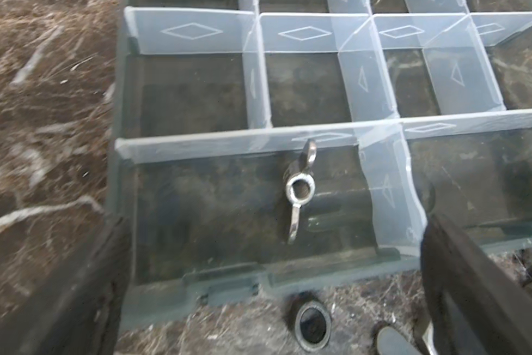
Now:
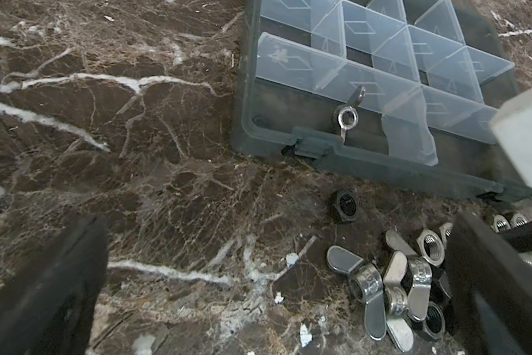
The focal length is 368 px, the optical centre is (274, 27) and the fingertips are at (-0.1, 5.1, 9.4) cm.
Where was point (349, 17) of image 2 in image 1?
[282, 31]
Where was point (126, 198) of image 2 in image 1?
out of view
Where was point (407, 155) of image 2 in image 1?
[393, 232]
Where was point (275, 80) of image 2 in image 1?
[189, 158]
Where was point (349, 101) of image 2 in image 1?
[300, 161]
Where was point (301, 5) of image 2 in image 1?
[207, 31]
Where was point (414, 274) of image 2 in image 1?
out of view
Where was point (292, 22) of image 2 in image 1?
[208, 49]
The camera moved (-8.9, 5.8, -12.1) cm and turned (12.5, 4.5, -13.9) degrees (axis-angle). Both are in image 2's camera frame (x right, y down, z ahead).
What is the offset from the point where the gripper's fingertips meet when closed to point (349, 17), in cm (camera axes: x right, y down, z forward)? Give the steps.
In image 1: (282, 31)
Lens distortion: small
With the camera's turn undone = (282, 31) rotated by (-12.5, -4.5, 13.9) degrees = (242, 110)
Disparity in x = 242 - 349 = -107 px
Pixels from centre = 242 - 274 = -32 px
Depth = (focal length × move right - pixels from centre × move ahead) / disparity = (368 × (-8.9) - (-32) × (-12.1)) / (-107) = (-3275.2 - 387.2) / (-107) = -3662.4 / (-107) = 34.2 cm
Right of the camera = (x - centre x) × depth / focal length = (349 - 274) × 34.2 / 368 = 7.0 cm
Down from the camera = (y - centre y) × depth / focal length = (17 - 27) × 34.2 / 368 = -0.9 cm
Offset = (right, down, depth) - fingertips = (7.0, -0.9, 34.2) - (-0.1, 5.1, 9.4) = (7.1, -6.0, 24.8) cm
Would closing now pinch that exact spot? no
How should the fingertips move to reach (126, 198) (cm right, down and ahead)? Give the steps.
In image 1: out of view, so can't triangulate
Depth ≈ 23.0 cm
Right of the camera ≈ -9.3 cm
Down from the camera ≈ 10.0 cm
Offset = (right, down, depth) - fingertips = (-9.3, 10.0, 23.0) - (-0.1, 5.1, 9.4) = (-9.2, 4.9, 13.6) cm
Would closing now pinch that exact spot? no
